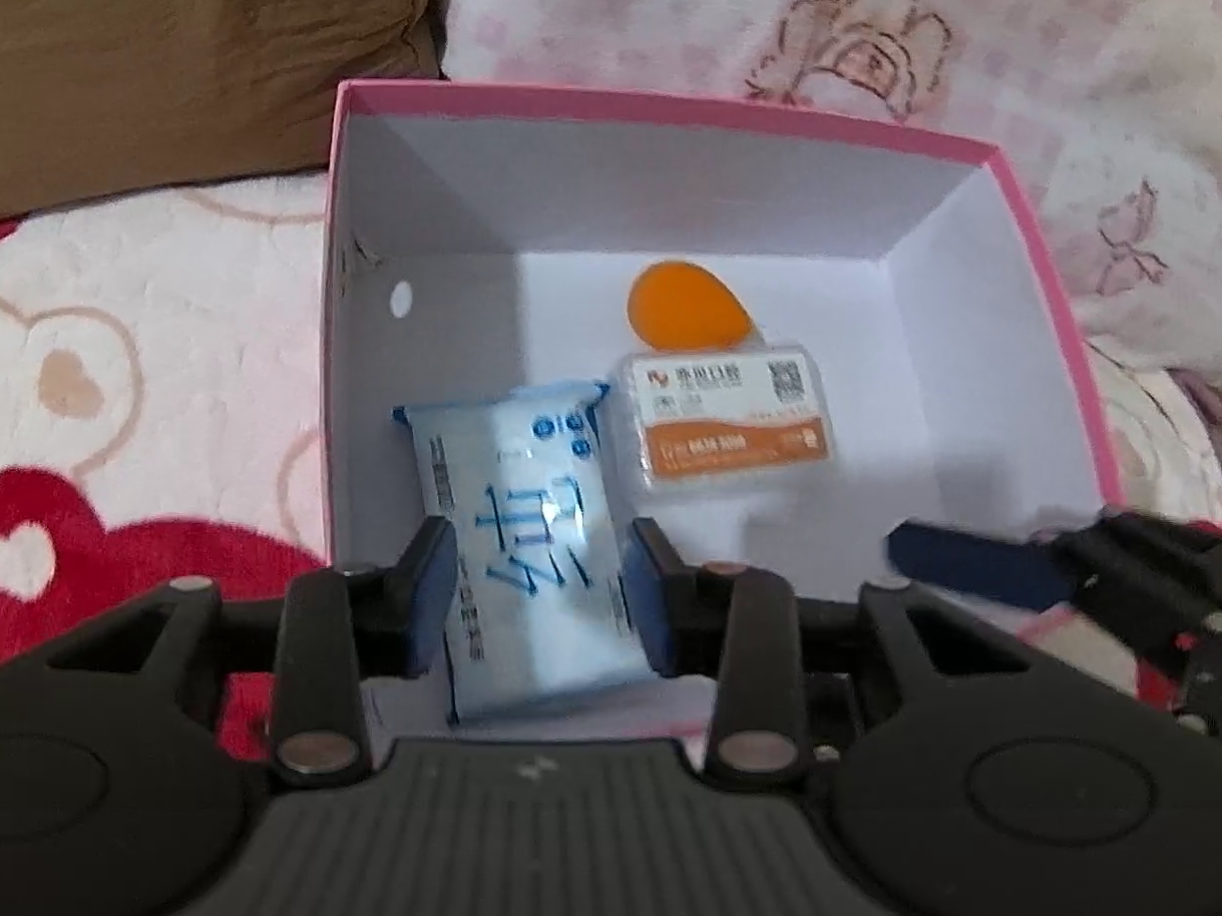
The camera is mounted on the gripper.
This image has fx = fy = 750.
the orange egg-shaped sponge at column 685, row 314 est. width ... 4.9 centimetres.
